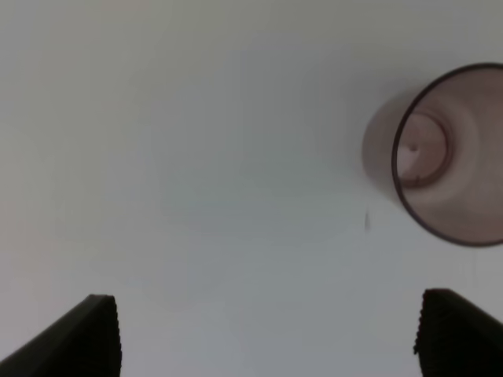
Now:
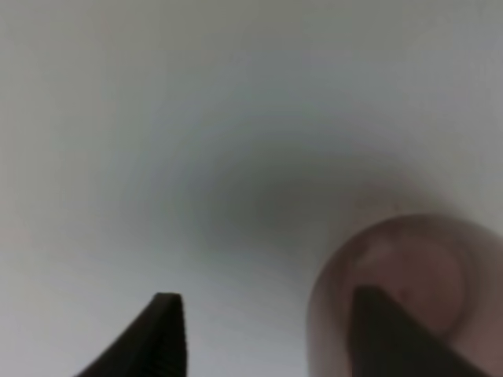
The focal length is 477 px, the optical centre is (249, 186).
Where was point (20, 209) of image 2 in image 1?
[227, 60]
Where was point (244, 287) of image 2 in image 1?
[343, 121]
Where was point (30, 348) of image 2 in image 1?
[213, 146]
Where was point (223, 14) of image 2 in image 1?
out of view
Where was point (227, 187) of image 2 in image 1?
[342, 59]
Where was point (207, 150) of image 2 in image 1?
[335, 36]
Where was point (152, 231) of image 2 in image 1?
[297, 81]
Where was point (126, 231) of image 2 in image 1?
[282, 79]
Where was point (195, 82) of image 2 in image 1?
out of view
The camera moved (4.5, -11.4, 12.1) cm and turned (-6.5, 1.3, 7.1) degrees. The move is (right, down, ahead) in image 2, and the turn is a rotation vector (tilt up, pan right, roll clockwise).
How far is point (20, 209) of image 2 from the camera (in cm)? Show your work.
Same point in image 1: (227, 60)
Lens distortion: small
With the camera's turn undone = (227, 60) rotated by (6.5, -1.3, -7.1) degrees = (196, 5)
Parallax in y = 5 - 209 = -204 px
Pixels from centre = 5 - 186 = -181 px
Depth = (focal length · move down - pixels from centre · move ahead) / parallax = (477 · (-11.4) - (-181) · 12.1) / (-204) = (-5437.8 - (-2190.1)) / (-204) = -3247.7 / (-204) = 15.9 cm
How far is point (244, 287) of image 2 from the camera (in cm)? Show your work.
Same point in image 1: (343, 121)
Lens distortion: small
With the camera's turn undone = (343, 121) rotated by (6.5, -1.3, -7.1) degrees = (322, 54)
Parallax in y = 54 - 287 = -233 px
Pixels from centre = 54 - 186 = -132 px
Depth = (focal length · move down - pixels from centre · move ahead) / parallax = (477 · (-11.4) - (-132) · 12.1) / (-233) = (-5437.8 - (-1597.2)) / (-233) = -3840.6 / (-233) = 16.5 cm
